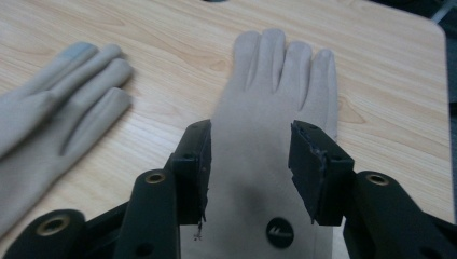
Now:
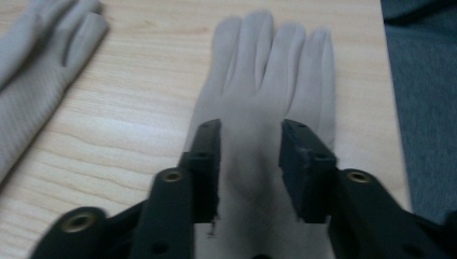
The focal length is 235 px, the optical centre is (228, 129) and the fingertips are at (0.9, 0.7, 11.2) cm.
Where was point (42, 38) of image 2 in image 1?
[50, 112]
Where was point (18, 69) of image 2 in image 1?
[13, 148]
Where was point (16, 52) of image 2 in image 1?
[13, 132]
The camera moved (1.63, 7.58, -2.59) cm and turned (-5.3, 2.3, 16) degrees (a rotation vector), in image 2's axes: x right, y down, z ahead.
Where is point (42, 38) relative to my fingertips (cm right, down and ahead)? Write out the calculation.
Match in image 1: (50, 112)
Lens distortion: small
Corrected for the turn = (50, 112) rotated by (5.3, -2.3, -16) degrees = (34, 142)
Shift in y = 142 − 38 = 104 px
Pixels from centre = 142 − 129 = 13 px
Depth = (focal length × move down − pixels from centre × move ahead) / shift = (235 × 7.58 − 13 × (-2.59)) / 104 = (1781.3 − (-33.67)) / 104 = 1814.97 / 104 = 17.5 cm
Right of the camera = (x − centre x) × depth / focal length = (42 − 228) × 17.5 / 235 = -13.9 cm
Down from the camera = (y − centre y) × depth / focal length = (38 − 129) × 17.5 / 235 = -6.8 cm
Offset = (right, down, depth) − fingertips = (-13.9, -6.8, 17.5) − (0.9, 0.7, 11.2) = (-14.8, -7.5, 6.3) cm
Would the fingertips close on that exact spot? no
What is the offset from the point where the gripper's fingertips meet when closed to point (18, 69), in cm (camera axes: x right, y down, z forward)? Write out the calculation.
Match in image 1: (13, 148)
Lens distortion: small
Corrected for the turn = (13, 148) rotated by (5.3, -2.3, -16) degrees = (10, 188)
Shift in y = 188 − 69 = 119 px
Pixels from centre = 188 − 129 = 59 px
Depth = (focal length × move down − pixels from centre × move ahead) / shift = (235 × 7.58 − 59 × (-2.59)) / 119 = (1781.3 − (-152.81)) / 119 = 1934.11 / 119 = 16.3 cm
Right of the camera = (x − centre x) × depth / focal length = (18 − 228) × 16.3 / 235 = -14.6 cm
Down from the camera = (y − centre y) × depth / focal length = (69 − 129) × 16.3 / 235 = -4.2 cm
Offset = (right, down, depth) − fingertips = (-14.6, -4.2, 16.3) − (0.9, 0.7, 11.2) = (-15.5, -4.9, 5.1) cm
Would the fingertips close on that exact spot? no
